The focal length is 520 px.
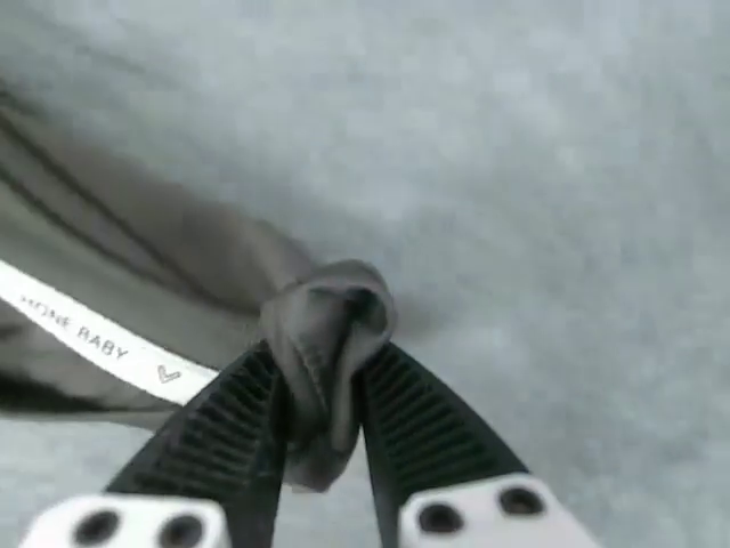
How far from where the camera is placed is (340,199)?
152 mm

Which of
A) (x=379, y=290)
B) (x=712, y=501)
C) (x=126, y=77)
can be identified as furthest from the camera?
(x=712, y=501)

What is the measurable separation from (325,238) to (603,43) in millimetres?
91

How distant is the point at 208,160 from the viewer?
146 mm

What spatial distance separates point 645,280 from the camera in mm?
163

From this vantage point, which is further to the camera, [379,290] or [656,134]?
[656,134]

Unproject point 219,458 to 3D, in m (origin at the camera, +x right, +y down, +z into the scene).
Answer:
(-0.023, 0.032, 0.087)

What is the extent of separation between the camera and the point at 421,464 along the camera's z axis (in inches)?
3.42

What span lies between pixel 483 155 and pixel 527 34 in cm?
3.2

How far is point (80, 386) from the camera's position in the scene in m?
0.163

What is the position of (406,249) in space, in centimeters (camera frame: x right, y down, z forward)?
(1.5, -0.5, 15.9)

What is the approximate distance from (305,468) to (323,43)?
4.17 inches

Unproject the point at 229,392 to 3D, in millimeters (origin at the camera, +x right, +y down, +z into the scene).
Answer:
(-26, 25, 103)

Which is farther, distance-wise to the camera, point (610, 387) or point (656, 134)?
point (610, 387)

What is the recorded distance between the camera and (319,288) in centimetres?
11.4

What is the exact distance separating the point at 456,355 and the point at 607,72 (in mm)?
95

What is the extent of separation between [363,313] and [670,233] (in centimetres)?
10.2

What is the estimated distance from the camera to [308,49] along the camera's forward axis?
0.445 feet

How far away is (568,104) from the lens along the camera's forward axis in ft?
0.464

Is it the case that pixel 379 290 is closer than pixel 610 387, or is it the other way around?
pixel 379 290

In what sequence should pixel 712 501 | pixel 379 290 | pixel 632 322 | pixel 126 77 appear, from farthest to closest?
pixel 712 501
pixel 632 322
pixel 126 77
pixel 379 290

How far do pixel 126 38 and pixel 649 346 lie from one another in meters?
0.182

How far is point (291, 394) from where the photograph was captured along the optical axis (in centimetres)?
11.3
